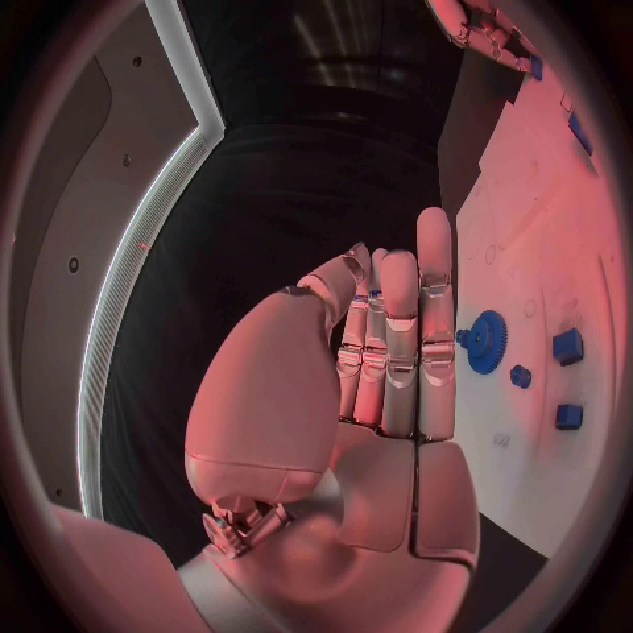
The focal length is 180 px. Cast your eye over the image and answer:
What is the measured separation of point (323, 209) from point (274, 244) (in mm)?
239

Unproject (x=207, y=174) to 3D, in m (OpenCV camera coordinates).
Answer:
(-0.796, -0.816, 0.981)

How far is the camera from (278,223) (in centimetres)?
72.4

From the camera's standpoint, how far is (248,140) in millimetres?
1002

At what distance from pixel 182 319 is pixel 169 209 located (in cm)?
83.5

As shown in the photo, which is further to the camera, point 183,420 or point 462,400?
point 183,420

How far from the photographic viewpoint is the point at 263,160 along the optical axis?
884mm

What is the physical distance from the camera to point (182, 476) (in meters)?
0.496

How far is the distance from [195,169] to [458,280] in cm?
170.7

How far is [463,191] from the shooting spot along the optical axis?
25.6 centimetres

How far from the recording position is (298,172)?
2.615ft

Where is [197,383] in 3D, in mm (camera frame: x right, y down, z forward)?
(-483, 211, 596)

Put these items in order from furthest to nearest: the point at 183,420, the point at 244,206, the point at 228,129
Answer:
the point at 228,129 > the point at 244,206 > the point at 183,420

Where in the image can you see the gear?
(485,342)

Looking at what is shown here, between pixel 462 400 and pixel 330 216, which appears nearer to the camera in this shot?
pixel 462 400

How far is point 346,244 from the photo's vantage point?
25.72 inches

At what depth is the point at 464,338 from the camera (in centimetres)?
18.9

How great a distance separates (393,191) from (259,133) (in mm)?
1035
